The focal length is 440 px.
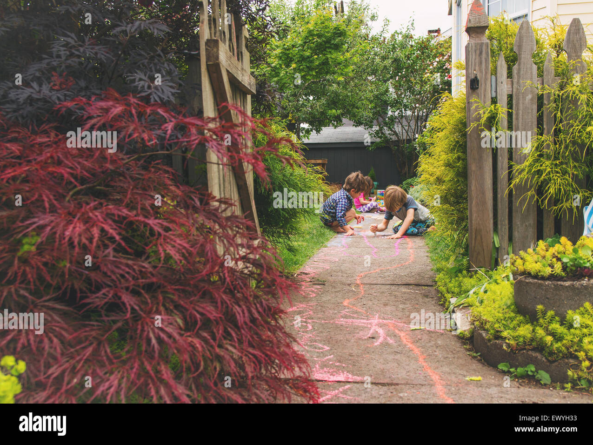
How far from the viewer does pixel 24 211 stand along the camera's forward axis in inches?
71.4

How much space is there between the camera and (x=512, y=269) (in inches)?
112

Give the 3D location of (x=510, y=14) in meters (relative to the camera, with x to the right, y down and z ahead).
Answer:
(3.90, -3.80, 7.99)

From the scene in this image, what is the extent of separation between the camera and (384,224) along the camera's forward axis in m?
7.65

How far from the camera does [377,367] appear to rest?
2668mm

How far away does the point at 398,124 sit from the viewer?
1875 centimetres

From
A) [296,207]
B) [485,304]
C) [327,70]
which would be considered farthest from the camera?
[327,70]

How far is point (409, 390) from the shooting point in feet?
7.73

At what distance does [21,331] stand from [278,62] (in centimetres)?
1422

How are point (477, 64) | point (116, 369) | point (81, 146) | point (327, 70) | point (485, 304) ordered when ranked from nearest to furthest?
point (116, 369)
point (81, 146)
point (485, 304)
point (477, 64)
point (327, 70)

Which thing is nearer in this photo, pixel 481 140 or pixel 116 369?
pixel 116 369

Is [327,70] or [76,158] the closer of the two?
[76,158]

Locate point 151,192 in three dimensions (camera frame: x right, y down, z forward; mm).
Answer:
(-644, -131, 1955)

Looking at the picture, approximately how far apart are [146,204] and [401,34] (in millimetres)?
17016

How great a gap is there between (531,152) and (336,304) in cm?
202

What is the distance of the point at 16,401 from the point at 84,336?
1.10 feet

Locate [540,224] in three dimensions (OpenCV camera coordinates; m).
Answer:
(2.07, 0.02, 3.73)

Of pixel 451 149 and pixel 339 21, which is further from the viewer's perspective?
pixel 339 21

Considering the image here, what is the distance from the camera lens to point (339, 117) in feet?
55.4

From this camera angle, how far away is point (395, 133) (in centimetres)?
1784

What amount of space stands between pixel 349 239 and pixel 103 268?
226 inches

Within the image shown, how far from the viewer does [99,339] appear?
1.80 meters

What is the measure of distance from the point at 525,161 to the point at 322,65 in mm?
12599
